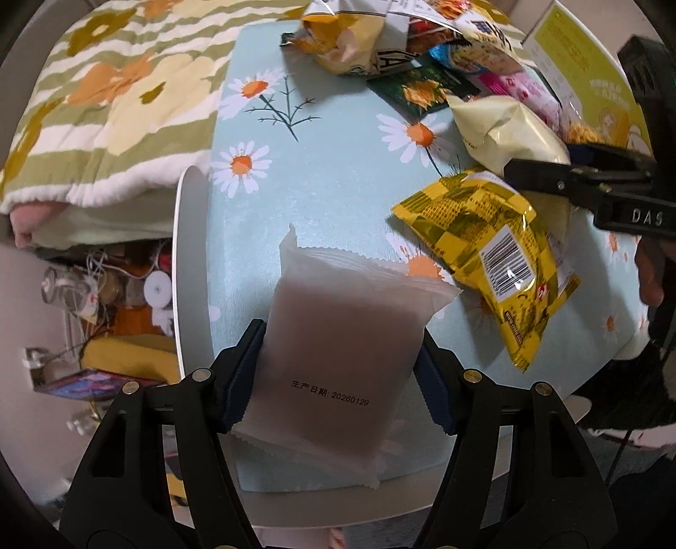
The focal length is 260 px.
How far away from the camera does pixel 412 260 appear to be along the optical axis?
0.149 metres

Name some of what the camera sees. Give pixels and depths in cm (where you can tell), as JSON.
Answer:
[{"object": "frosted white pouch", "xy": [342, 359], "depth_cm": 9.0}, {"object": "yellow checked packet", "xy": [494, 248], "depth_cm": 12.2}, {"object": "flowered striped quilt", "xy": [105, 97]}, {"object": "daisy-print table", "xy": [329, 178], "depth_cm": 15.4}]

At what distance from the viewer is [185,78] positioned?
1.165ft

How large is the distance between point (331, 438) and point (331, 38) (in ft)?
0.668

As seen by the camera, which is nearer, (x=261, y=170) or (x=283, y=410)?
(x=283, y=410)

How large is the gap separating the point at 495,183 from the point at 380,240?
76 millimetres

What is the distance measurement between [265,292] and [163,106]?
0.454 metres

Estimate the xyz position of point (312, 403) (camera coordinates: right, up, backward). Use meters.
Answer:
(-0.010, -0.053, -0.085)

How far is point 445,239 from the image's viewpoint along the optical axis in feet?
0.456

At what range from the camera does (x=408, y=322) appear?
97 mm

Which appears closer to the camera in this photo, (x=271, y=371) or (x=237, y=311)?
(x=271, y=371)

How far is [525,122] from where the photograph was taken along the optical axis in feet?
0.372

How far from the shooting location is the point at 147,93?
0.333 m

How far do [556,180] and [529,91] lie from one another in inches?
5.04

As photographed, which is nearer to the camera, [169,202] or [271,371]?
[271,371]

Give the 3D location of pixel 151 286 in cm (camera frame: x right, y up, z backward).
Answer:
(-65.6, -9.4, -73.3)

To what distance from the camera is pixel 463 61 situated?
0.145m

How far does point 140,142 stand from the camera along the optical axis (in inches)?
12.43
